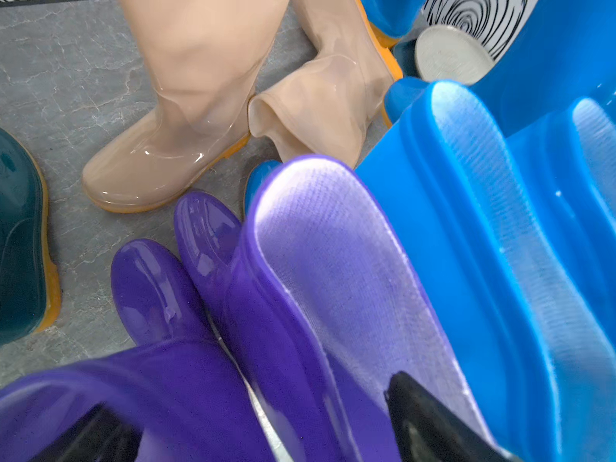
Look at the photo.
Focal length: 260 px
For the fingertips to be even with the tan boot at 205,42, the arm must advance 16.6 cm.
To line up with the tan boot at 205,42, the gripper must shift left.
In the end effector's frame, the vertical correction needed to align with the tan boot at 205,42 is 12.0 cm up.
